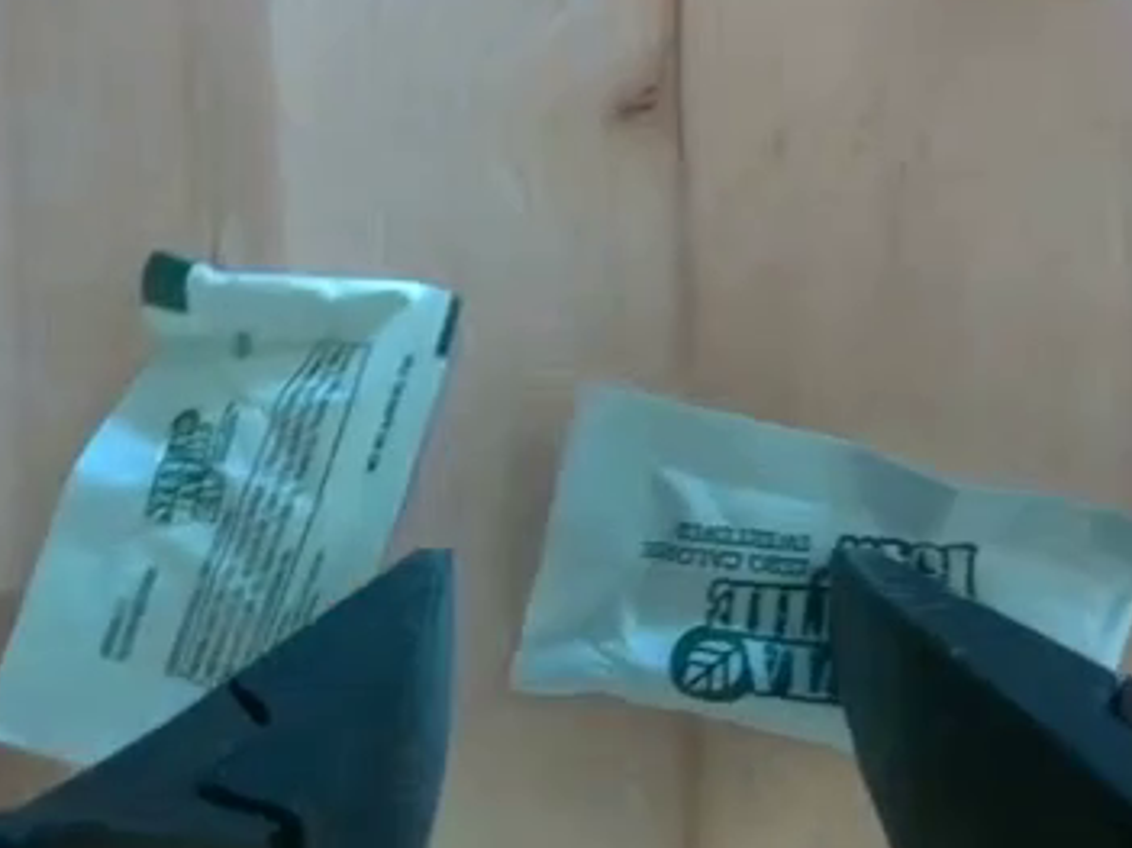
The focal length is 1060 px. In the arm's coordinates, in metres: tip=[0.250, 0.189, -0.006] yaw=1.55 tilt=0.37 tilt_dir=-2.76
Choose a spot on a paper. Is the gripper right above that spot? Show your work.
Paper: at (246, 462)
Going straight down, the gripper lands at: (670, 603)
Error right in the image ≈ -0.044 m
Error up in the image ≈ 0.014 m
Image right, in the arm's axes = (cos(yaw), sin(yaw)) = (cos(1.55), sin(1.55)) = (0.021, 1.000)
Image up, in the arm's axes = (-sin(yaw), cos(yaw)) = (-1.000, 0.021)
Move = error right * image right + error up * image up = -0.044 * (0.021, 1.000) + 0.014 * (-1.000, 0.021) = (-0.015, -0.044) m
Goal = tip + move = (0.250, 0.189) + (-0.015, -0.044) = (0.235, 0.145) m
Length of the move = sqrt((-0.015)^2 + (-0.044)^2) = 0.046 m
Lined up (within 0.02 m)? 0.046 >= 0.02, so no
